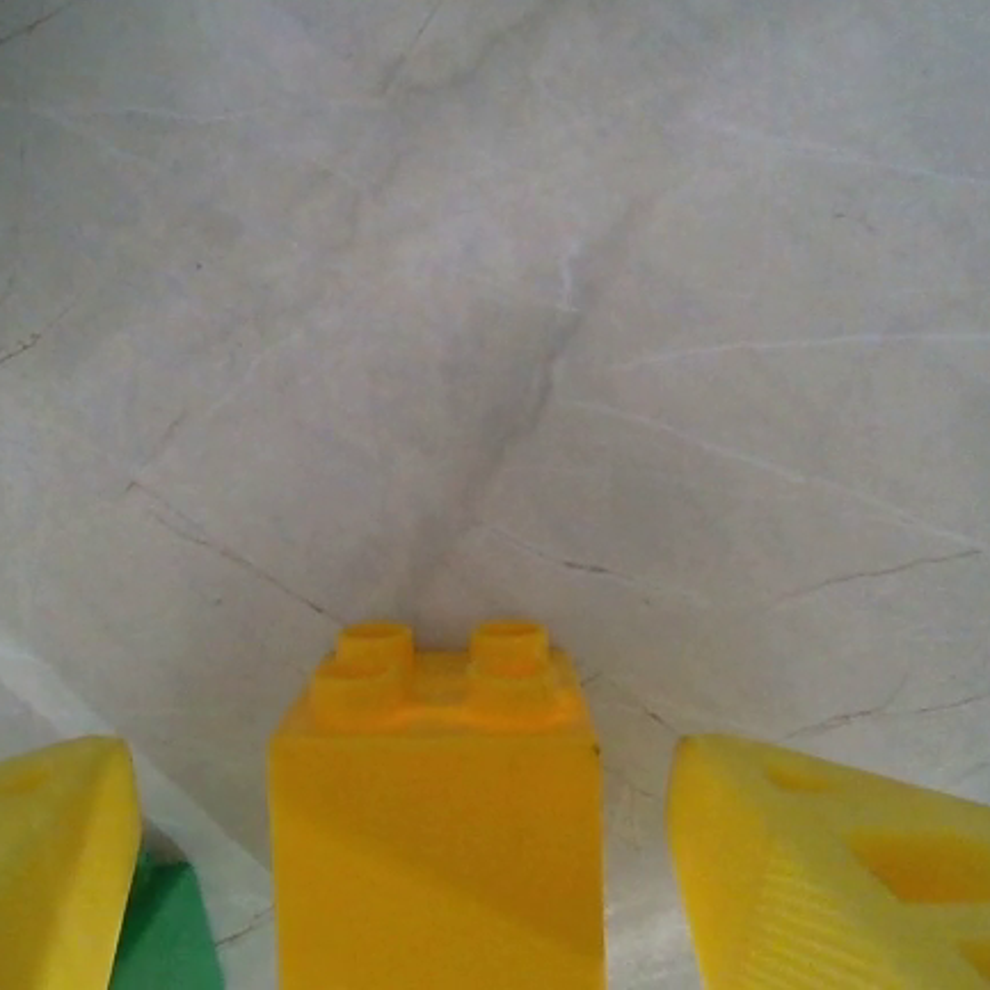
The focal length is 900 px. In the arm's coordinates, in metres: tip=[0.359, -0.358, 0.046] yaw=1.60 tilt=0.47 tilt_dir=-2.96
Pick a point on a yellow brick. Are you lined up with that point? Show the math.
Yellow brick: pixel (437, 808)
Spot straight below the gripper: (401, 783)
Offset right in the image: about 0.004 m
Offset up in the image: about 0.001 m
Image right, in the arm's axes = (cos(yaw), sin(yaw)) = (cos(1.60), sin(1.60)) = (-0.029, 1.000)
Image up, in the arm's axes = (-sin(yaw), cos(yaw)) = (-1.000, -0.029)
Move = offset right * image right + offset up * image up = 0.004 * (-0.029, 1.000) + 0.001 * (-1.000, -0.029) = (-0.001, 0.004) m
New position = tip + move = (0.359, -0.358) + (-0.001, 0.004) = (0.358, -0.354) m
Length of the move = sqrt((-0.001)^2 + 0.004^2) = 0.004 m
Lined up (within 0.02 m)? 0.004 < 0.02, so yes
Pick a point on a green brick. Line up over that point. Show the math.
Green brick: pixel (168, 931)
Spot straight below the gripper: (401, 783)
Offset right in the image: about -0.031 m
Offset up in the image: about -0.024 m
Image right, in the arm's axes = (cos(yaw), sin(yaw)) = (cos(1.60), sin(1.60)) = (-0.029, 1.000)
Image up, in the arm's axes = (-sin(yaw), cos(yaw)) = (-1.000, -0.029)
Move = offset right * image right + offset up * image up = -0.031 * (-0.029, 1.000) + (-0.024) * (-1.000, -0.029) = (0.025, -0.030) m
New position = tip + move = (0.359, -0.358) + (0.025, -0.030) = (0.384, -0.388) m
Length of the move = sqrt(0.025^2 + (-0.030)^2) = 0.039 m
Lined up before the move (within 0.02 m)? 0.039 >= 0.02, so no
